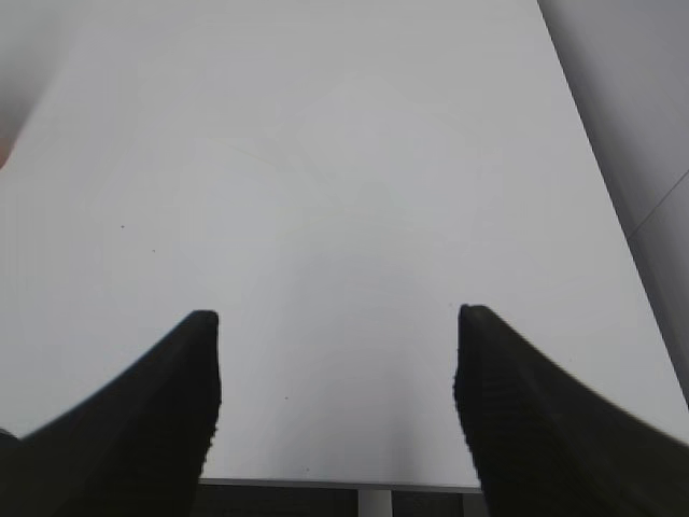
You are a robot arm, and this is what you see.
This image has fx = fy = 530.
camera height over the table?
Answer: It's 326 mm up.
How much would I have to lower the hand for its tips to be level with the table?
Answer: I'd estimate 213 mm.
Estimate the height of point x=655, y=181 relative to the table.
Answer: It's 15 mm up.
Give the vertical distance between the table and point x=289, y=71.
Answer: It's 0 mm up.
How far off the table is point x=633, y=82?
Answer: Its height is 42 mm.
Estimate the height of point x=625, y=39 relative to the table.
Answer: Its height is 57 mm.
